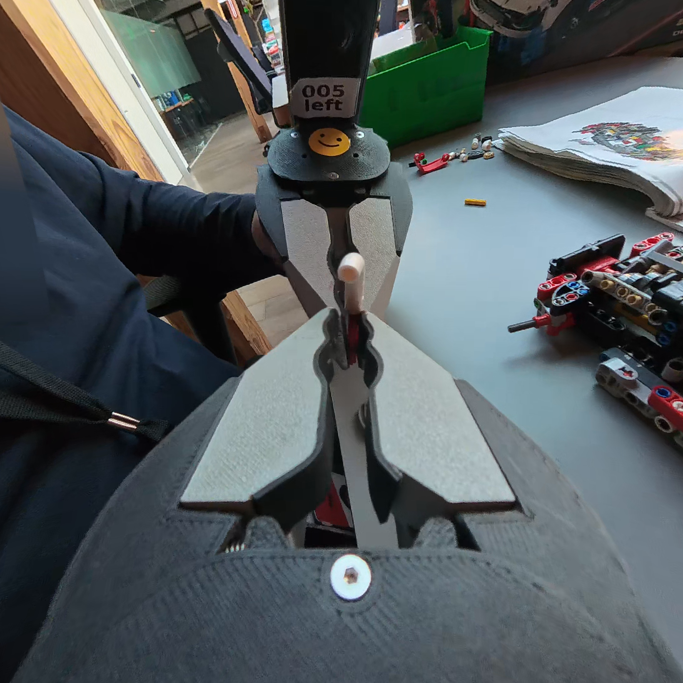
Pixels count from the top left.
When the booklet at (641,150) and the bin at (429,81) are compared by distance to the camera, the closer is the booklet.
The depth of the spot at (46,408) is 0.179 meters.
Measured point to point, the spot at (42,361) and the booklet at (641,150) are 0.480 meters apart.
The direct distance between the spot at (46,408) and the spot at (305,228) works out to 0.166 meters.
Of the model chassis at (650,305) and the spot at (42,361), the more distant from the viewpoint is the spot at (42,361).
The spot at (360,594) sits 0.051 meters from the camera.
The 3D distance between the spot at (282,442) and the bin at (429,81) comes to 0.595 meters.
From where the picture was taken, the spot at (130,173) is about 0.361 meters away.
